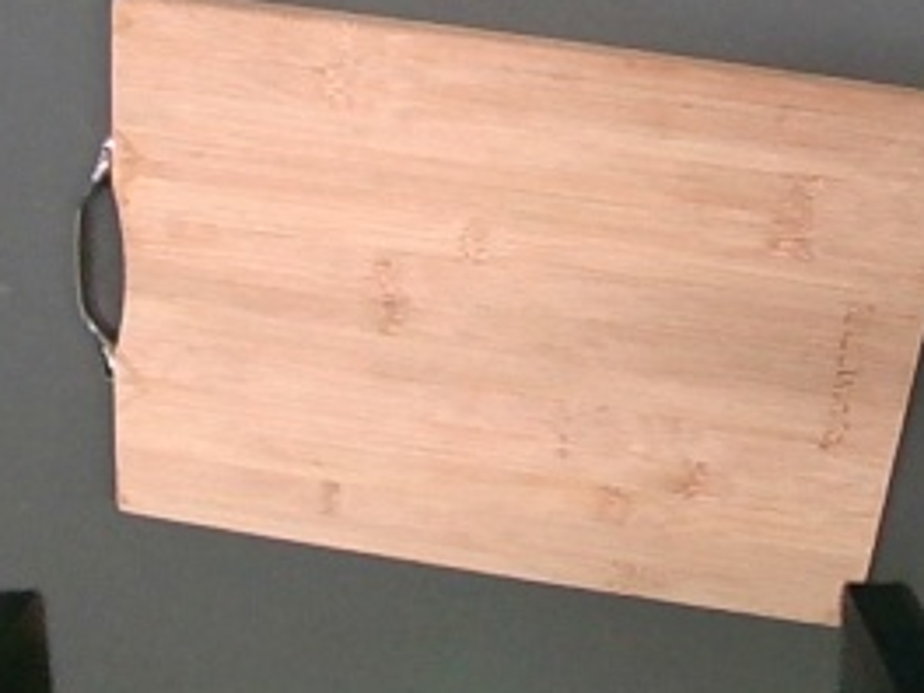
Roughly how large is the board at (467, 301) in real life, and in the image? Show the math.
True size ≈ 32.6 cm
Endpoints: (125, 254), (915, 363)
Size in pixels = √((915 − 125)² + (363 − 254)²) = 797 px
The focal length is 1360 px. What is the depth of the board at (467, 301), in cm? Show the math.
Depth = focal length × true size / size in pixels = 1360 × 32.6 / 797 = 55.6 cm
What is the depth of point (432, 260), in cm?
54.8
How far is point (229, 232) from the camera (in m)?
0.556
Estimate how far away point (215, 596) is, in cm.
62.9
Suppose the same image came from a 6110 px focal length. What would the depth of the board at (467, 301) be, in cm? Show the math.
Depth = focal length × true size / size in pixels = 6110 × 32.6 / 797 = 249.9 cm
